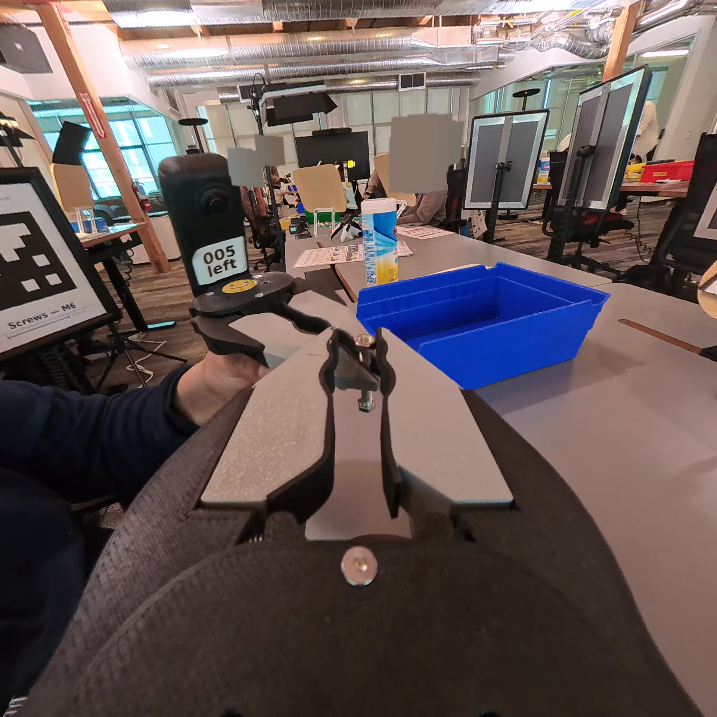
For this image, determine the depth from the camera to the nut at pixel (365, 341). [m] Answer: 0.152 m.
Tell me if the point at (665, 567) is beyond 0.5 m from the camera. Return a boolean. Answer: False
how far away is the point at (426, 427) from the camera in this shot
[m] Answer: 0.081 m.
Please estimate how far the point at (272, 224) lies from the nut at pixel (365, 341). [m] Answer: 4.134 m.
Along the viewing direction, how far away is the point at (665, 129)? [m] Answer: 4.938 m.
